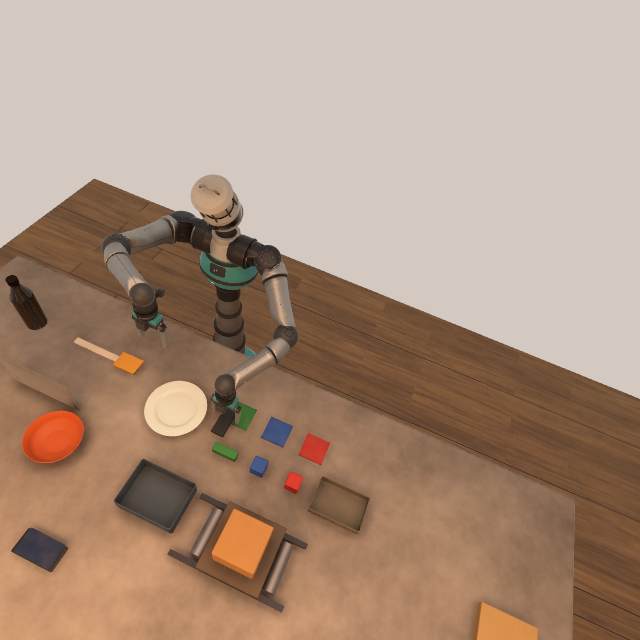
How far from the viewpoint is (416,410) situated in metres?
2.84

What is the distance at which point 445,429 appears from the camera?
278.7cm

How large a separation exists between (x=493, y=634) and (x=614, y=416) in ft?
7.63

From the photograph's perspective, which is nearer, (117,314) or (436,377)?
(117,314)

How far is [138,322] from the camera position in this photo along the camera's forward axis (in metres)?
1.33

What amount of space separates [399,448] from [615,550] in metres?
1.80

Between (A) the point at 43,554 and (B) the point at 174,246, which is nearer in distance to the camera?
(A) the point at 43,554

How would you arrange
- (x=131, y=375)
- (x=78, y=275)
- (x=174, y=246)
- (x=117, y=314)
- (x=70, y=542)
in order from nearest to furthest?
1. (x=70, y=542)
2. (x=131, y=375)
3. (x=117, y=314)
4. (x=78, y=275)
5. (x=174, y=246)

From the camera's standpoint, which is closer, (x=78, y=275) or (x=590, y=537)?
(x=590, y=537)

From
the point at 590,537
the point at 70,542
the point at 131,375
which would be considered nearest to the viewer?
the point at 70,542

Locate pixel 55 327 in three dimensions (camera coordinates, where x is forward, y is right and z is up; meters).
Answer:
(1.743, -1.048, -0.030)

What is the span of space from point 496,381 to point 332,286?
1363 mm

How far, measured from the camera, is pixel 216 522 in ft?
4.50

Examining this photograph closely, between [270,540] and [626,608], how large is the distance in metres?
2.19

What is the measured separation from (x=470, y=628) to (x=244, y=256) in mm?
1398

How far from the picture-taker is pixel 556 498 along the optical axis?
1635 mm

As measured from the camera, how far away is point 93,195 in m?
3.58

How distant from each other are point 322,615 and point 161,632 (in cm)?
45.5

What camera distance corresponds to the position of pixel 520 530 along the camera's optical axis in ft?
5.06

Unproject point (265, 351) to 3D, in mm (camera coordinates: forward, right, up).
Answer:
(1474, -183, -106)

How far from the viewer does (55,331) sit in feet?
5.68

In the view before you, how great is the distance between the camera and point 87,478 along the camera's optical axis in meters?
1.43

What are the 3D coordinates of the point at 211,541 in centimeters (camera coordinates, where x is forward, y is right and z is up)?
(130.9, -32.3, -65.9)
